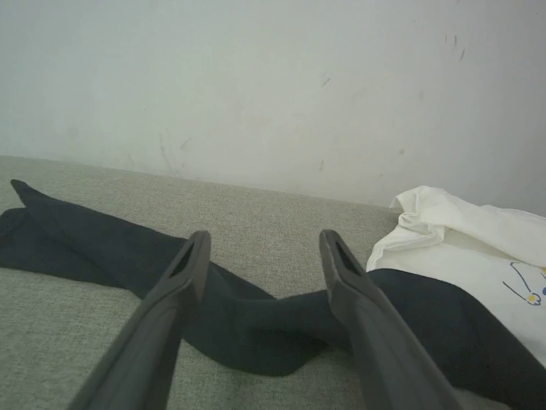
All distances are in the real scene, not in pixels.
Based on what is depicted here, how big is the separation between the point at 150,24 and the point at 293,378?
1.421 ft

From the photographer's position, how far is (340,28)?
0.369m

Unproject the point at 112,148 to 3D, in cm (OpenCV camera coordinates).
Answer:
(-26.5, -9.2, 46.3)

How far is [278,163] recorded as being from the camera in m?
0.479

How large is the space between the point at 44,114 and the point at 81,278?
38.9 centimetres

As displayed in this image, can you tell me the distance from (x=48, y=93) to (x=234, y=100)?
28.2cm

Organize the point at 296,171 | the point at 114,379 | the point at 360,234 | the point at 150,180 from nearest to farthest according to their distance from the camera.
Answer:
1. the point at 114,379
2. the point at 360,234
3. the point at 150,180
4. the point at 296,171

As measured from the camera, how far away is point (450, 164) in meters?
0.481

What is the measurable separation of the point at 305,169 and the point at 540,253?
0.320 meters

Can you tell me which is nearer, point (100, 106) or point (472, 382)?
point (472, 382)

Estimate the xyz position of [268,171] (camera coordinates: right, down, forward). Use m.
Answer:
(-0.009, -0.056, 0.487)

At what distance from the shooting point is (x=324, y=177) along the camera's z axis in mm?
494

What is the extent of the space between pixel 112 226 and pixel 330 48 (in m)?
0.350

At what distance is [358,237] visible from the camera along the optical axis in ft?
0.926

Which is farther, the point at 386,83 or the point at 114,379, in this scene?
the point at 386,83

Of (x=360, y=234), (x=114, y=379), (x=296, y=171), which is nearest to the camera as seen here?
(x=114, y=379)

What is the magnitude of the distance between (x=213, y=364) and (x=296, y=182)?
0.376 m

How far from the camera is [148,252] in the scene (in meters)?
0.195

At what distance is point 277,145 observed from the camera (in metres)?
0.461

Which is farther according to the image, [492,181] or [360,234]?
[492,181]

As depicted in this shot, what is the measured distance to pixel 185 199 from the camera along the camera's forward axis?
0.299 metres

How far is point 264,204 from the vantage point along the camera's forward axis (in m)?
0.317

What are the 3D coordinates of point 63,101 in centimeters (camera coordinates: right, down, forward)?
(-31.8, -15.7, 42.0)
